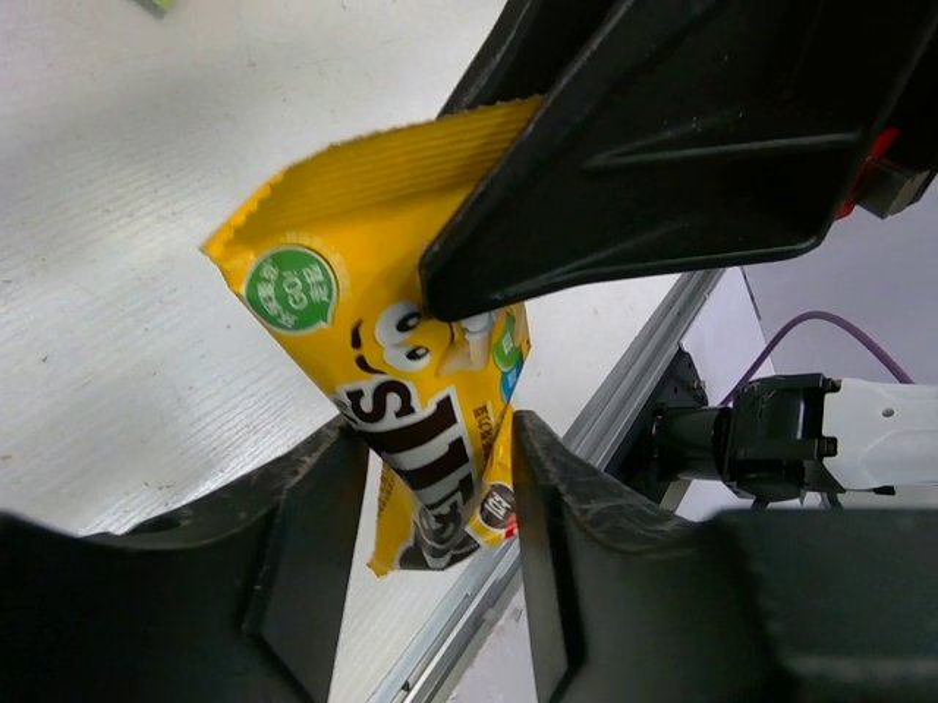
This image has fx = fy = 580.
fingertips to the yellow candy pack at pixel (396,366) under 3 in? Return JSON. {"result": true}
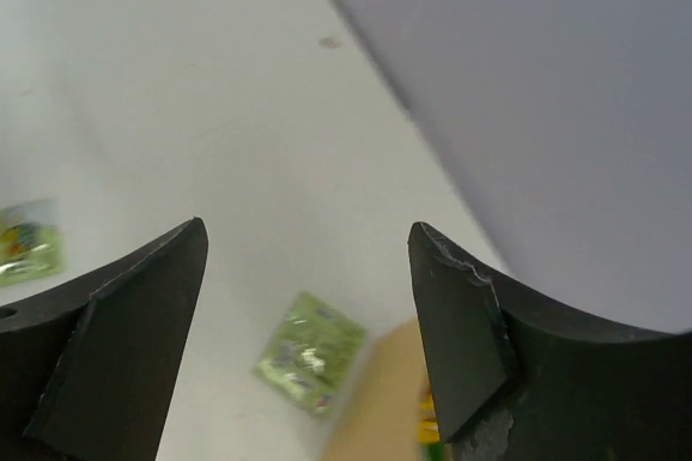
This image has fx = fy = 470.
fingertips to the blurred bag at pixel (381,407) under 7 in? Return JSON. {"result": false}
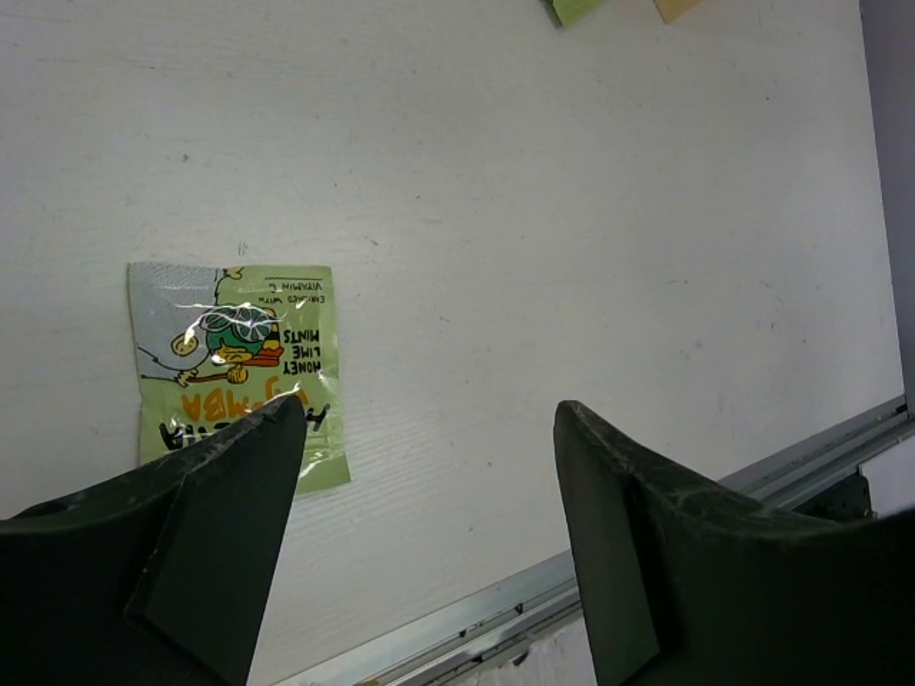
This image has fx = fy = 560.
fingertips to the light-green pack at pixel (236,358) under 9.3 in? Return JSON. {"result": true}
